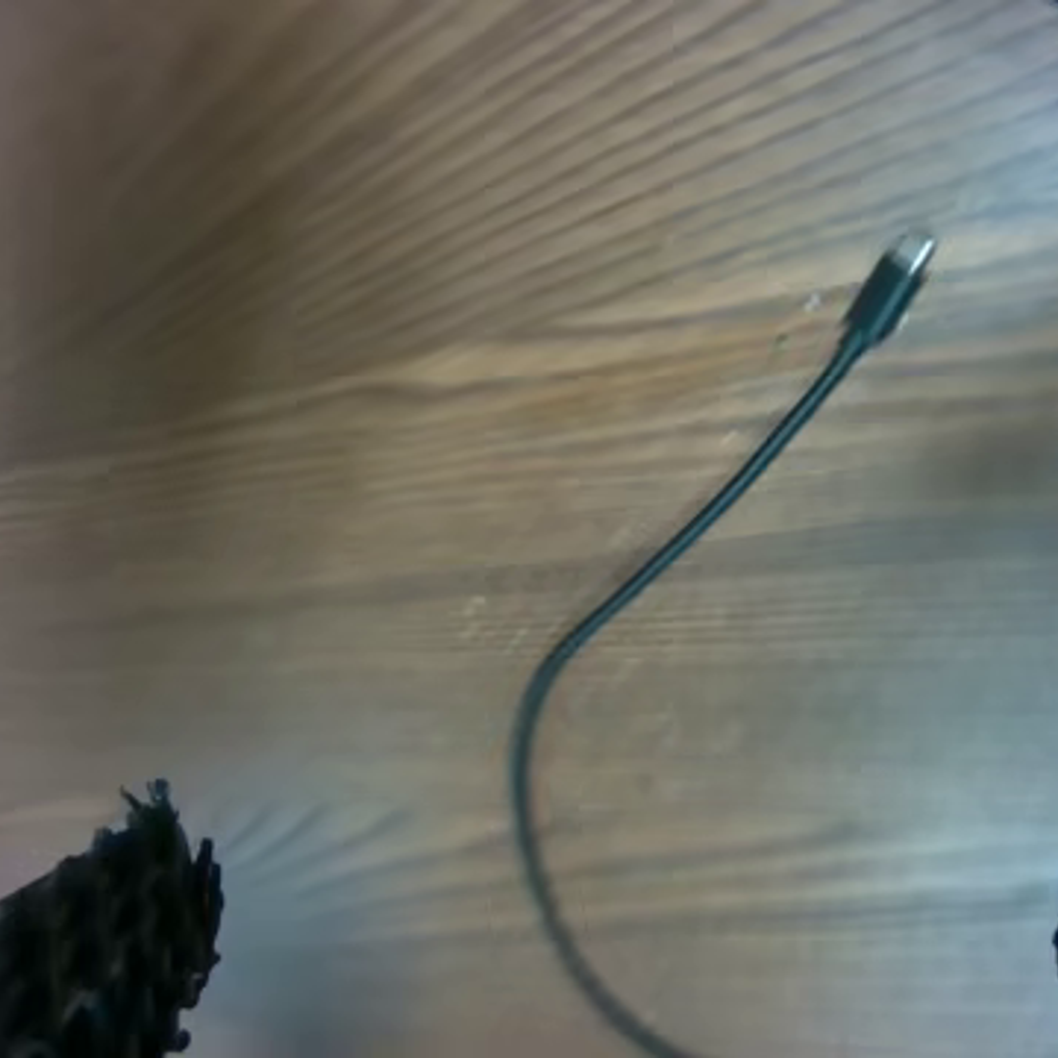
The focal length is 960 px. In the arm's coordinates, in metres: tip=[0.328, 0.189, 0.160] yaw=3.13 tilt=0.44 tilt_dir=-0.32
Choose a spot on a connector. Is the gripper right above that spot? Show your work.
Connector: at (891, 283)
Where the gripper would land: (942, 482)
Gap right in the image ~ -0.017 m
Gap up in the image ~ 0.049 m
Image right, in the arm's axes = (cos(yaw), sin(yaw)) = (cos(3.13), sin(3.13)) = (-1.000, 0.012)
Image up, in the arm's axes = (-sin(yaw), cos(yaw)) = (-0.012, -1.000)
Move = gap right * image right + gap up * image up = -0.017 * (-1.000, 0.012) + 0.049 * (-0.012, -1.000) = (0.016, -0.049) m
Goal = tip + move = (0.328, 0.189) + (0.016, -0.049) = (0.344, 0.140) m
Length of the move = sqrt(0.016**2 + (-0.049)**2) = 0.052 m
Lined up (within 0.02 m)? 0.052 >= 0.02, so no
